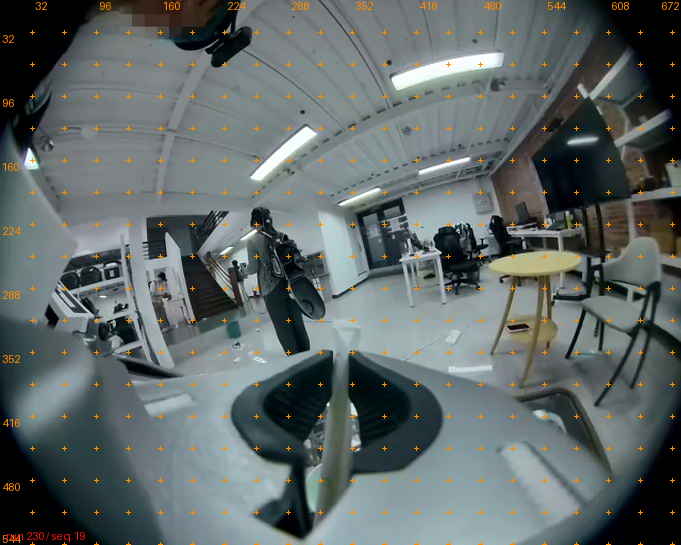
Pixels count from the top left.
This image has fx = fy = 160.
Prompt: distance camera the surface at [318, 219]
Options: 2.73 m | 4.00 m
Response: 4.00 m

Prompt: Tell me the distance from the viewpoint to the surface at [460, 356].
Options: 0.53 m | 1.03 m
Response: 1.03 m

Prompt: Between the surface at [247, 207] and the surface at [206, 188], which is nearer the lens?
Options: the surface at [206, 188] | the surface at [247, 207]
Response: the surface at [206, 188]

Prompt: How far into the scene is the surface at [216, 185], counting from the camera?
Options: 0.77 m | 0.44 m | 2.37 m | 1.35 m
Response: 2.37 m

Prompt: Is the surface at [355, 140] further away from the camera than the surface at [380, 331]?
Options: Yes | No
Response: Yes

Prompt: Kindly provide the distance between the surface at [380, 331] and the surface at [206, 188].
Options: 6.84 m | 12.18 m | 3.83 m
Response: 3.83 m

